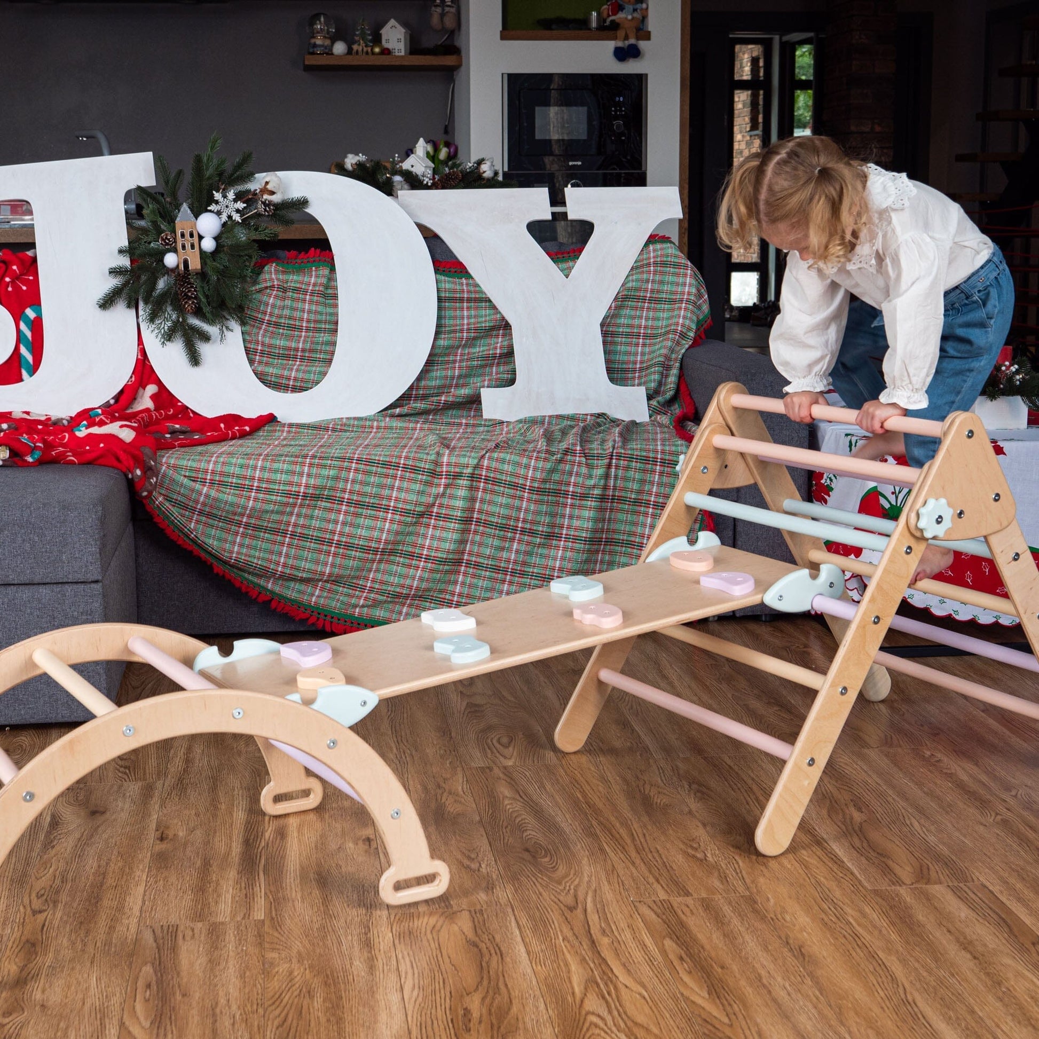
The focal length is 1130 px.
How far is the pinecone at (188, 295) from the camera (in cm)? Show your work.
Endpoints: (183, 271), (190, 314)
Real size ~ 10.3 cm
Apparent size = sqrt((190 - 183)**2 + (314 - 271)**2) = 44 px
Depth = focal length * real size / apparent size = 1130 * 10.3 / 44 = 264.5 cm
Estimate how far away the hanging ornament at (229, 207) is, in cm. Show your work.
Endpoints: (208, 207), (245, 207)
Real size ~ 9.0 cm
Apparent size = 245 - 208 = 37 px
Depth = focal length * real size / apparent size = 1130 * 9.0 / 37 = 274.9 cm
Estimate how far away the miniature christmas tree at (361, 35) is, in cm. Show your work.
Endpoints: (363, 19), (355, 55)
Real size ~ 17.4 cm
Apparent size = sqrt((363 - 355)**2 + (55 - 19)**2) = 37 px
Depth = focal length * real size / apparent size = 1130 * 17.4 / 37 = 531.4 cm
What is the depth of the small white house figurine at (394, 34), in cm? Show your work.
Endpoints: (394, 19), (394, 55)
Real size ~ 16.9 cm
Apparent size = 55 - 19 = 36 px
Depth = focal length * real size / apparent size = 1130 * 16.9 / 36 = 530.5 cm
